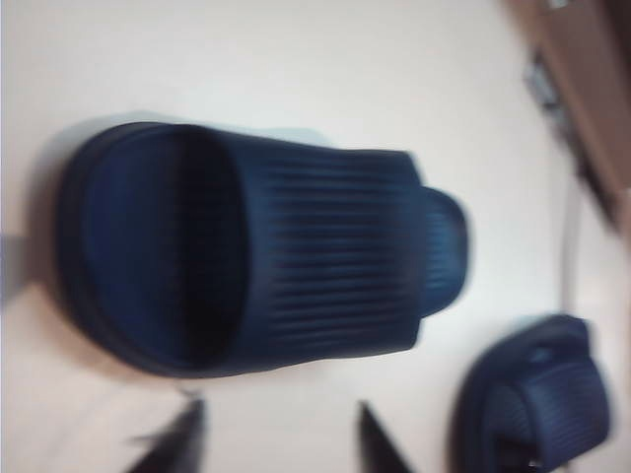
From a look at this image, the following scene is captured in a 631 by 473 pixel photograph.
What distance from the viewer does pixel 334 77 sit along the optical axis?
0.28 m

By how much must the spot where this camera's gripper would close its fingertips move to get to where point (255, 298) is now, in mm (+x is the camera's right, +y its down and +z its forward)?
(-16, -15, 73)

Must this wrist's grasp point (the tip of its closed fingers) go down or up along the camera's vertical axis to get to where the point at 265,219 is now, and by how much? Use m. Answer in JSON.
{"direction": "up", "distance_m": 0.045}

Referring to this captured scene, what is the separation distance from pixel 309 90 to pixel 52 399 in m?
0.20

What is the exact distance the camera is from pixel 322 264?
0.592ft

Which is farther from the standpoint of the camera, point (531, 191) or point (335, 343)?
point (531, 191)

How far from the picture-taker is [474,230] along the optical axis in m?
0.40

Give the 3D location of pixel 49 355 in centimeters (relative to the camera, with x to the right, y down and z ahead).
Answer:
(-10.0, 4.3, 16.5)

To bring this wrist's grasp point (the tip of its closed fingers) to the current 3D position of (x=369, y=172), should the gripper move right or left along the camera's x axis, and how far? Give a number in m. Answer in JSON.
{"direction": "right", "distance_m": 0.029}

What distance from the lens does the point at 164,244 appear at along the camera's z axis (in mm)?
171

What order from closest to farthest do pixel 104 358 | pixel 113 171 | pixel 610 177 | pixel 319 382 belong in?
pixel 113 171
pixel 104 358
pixel 319 382
pixel 610 177

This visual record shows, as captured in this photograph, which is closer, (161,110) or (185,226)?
(185,226)

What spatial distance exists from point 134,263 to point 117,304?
16 mm

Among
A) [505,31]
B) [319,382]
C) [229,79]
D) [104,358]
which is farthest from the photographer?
[505,31]

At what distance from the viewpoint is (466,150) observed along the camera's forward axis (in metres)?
0.39

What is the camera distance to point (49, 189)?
0.17 m

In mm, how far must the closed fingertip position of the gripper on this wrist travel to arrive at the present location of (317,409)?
175

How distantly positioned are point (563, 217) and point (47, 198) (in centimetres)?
55.4

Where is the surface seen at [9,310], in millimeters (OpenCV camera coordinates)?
(-110, 26, 157)

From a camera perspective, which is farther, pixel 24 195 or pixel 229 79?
pixel 229 79

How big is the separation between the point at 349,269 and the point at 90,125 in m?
0.12

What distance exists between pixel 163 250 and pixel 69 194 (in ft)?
0.12

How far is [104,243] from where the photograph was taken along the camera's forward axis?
153 mm

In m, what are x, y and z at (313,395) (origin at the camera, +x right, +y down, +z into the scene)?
(-0.006, 0.090, 0.257)

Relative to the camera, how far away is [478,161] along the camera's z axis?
0.40 m

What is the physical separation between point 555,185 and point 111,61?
50.9 centimetres

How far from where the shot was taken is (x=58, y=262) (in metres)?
0.15
